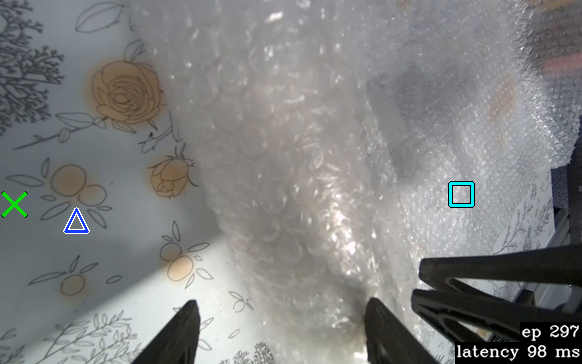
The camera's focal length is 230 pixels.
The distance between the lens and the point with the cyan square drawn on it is 10.2 inches.
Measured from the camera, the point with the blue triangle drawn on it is 3.8 inches away.
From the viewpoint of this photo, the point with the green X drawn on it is 3.4 inches away.
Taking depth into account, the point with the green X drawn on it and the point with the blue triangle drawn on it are 0.8 inches apart.
